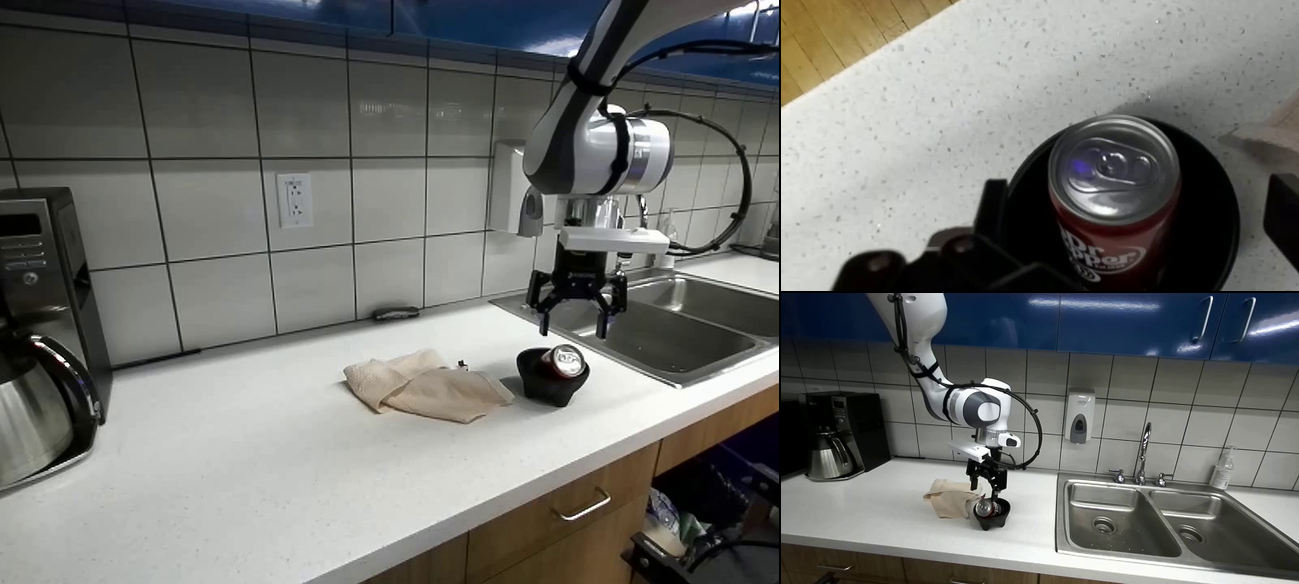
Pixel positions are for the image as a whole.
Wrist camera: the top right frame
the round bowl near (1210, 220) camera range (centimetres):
25
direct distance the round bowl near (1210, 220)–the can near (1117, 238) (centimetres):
7
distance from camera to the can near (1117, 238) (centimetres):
20
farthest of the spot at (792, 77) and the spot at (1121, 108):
spot at (792, 77)
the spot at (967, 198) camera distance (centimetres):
29
